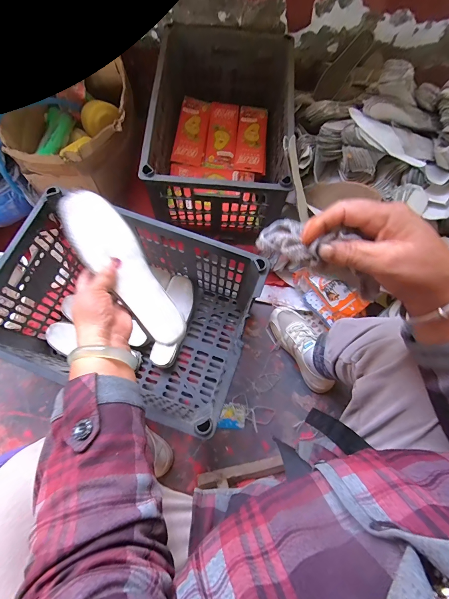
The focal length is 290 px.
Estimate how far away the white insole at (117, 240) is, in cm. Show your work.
Edge pixels: (70, 192), (173, 345)
Actual size ≈ 25.3 cm
Size in pixels = √((173 − 70)² + (345 − 192)²) = 184 px
Distance = focal length × actual size / size in pixels = 290 × 25.3 / 184 = 39.9 cm
